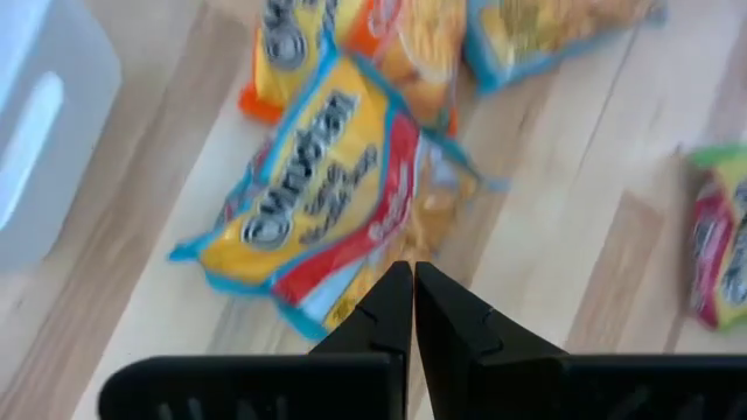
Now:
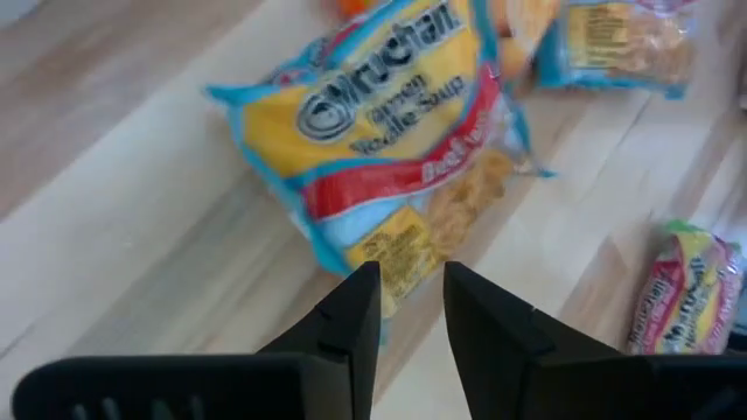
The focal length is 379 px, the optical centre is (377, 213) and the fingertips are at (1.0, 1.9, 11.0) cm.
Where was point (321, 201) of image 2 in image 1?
[291, 292]
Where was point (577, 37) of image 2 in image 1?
[497, 38]
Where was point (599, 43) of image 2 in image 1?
[523, 33]
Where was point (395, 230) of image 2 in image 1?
[357, 293]
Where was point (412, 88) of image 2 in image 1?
[333, 172]
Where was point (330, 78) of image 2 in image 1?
[261, 199]
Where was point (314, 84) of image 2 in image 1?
[248, 210]
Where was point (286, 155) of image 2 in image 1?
[252, 270]
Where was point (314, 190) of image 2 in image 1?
[282, 286]
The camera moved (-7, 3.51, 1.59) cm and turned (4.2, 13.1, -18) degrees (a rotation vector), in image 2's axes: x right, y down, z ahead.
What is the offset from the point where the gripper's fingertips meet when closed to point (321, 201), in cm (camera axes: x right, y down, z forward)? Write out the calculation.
Same point in image 1: (291, 292)
Lens distortion: small
Corrected for the turn = (291, 292) rotated by (-4.2, -13.1, 18) degrees = (164, 281)
Disparity in x = 164 - 321 = -157 px
Pixels from centre = 164 - 377 = -213 px
Depth = (focal length × move right - pixels from centre × move ahead) / disparity = (379 × (-7) - (-213) × 1.59) / (-157) = (-2653 - (-338.67)) / (-157) = -2314.33 / (-157) = 14.7 cm
Right of the camera = (x - centre x) × depth / focal length = (321 - 377) × 14.7 / 379 = -2.2 cm
Down from the camera = (y - centre y) × depth / focal length = (201 - 213) × 14.7 / 379 = -0.5 cm
From the fingertips = (right, down, depth) - fingertips = (-2.2, -0.5, 14.7) - (1.0, 1.9, 11.0) = (-3.2, -2.4, 3.7) cm
Would closing now pinch that exact spot? no
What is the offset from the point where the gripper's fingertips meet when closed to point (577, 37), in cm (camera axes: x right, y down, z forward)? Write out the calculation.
Same point in image 1: (497, 38)
Lens distortion: small
Corrected for the turn = (497, 38) rotated by (-4.2, -13.1, 18) degrees = (445, 108)
Disparity in x = 445 - 577 = -132 px
Pixels from centre = 445 - 377 = 68 px
Depth = (focal length × move right - pixels from centre × move ahead) / disparity = (379 × (-7) - 68 × 1.59) / (-132) = (-2653 - 108.12) / (-132) = -2761.12 / (-132) = 20.9 cm
Right of the camera ≈ 11.2 cm
Down from the camera ≈ -9.8 cm
From the fingertips = (right, down, depth) - fingertips = (11.2, -9.8, 20.9) - (1.0, 1.9, 11.0) = (10.2, -11.7, 9.9) cm
Would closing now pinch that exact spot? no
